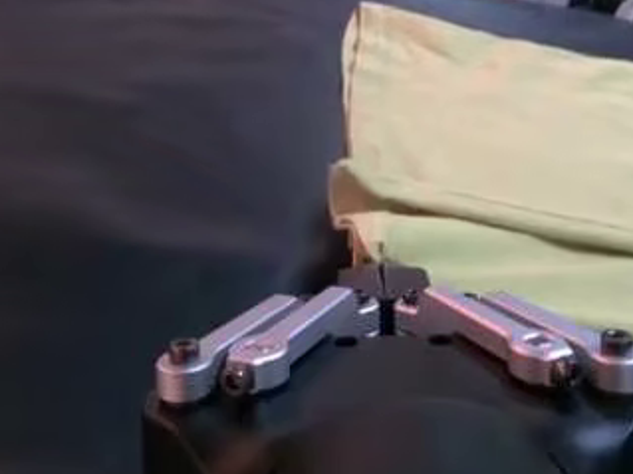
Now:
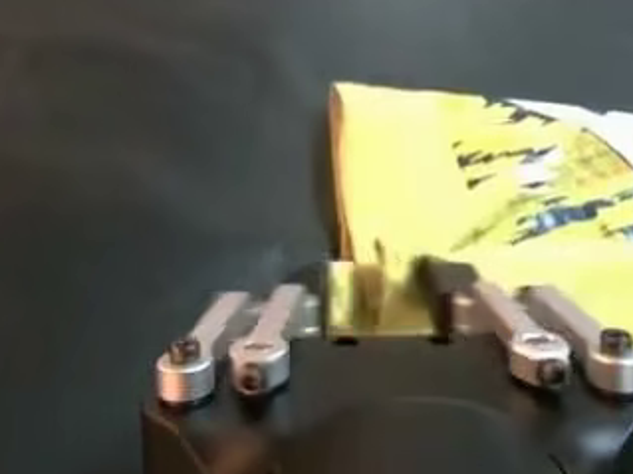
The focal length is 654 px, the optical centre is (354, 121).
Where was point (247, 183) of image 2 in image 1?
[178, 209]
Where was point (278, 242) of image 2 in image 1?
[201, 262]
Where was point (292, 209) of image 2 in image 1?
[222, 233]
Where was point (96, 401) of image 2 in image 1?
out of view
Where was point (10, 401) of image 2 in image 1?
out of view
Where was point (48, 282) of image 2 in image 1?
out of view
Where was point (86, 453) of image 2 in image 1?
out of view
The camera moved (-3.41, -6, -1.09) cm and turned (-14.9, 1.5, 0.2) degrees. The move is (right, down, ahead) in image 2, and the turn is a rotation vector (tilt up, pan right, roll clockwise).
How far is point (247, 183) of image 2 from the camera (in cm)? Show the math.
Same point in image 1: (178, 209)
Lens distortion: small
Without the rotation = (178, 209) rotated by (14.9, -1.5, -0.2) degrees = (160, 39)
Shift in y = 39 - 183 = -144 px
Pixels from centre = 39 - 121 = -82 px
Depth = (focal length * move down - pixels from centre * move ahead) / shift = (654 * (-6) - (-82) * (-1.09)) / (-144) = (-3924 - 89.38) / (-144) = -4013.38 / (-144) = 27.9 cm
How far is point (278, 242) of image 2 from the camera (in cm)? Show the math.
Same point in image 1: (201, 262)
Lens distortion: small
Without the rotation = (201, 262) rotated by (14.9, -1.5, -0.2) degrees = (186, 91)
Shift in y = 91 - 242 = -151 px
Pixels from centre = 91 - 121 = -30 px
Depth = (focal length * move down - pixels from centre * move ahead) / shift = (654 * (-6) - (-30) * (-1.09)) / (-151) = (-3924 - 32.7) / (-151) = -3956.7 / (-151) = 26.2 cm
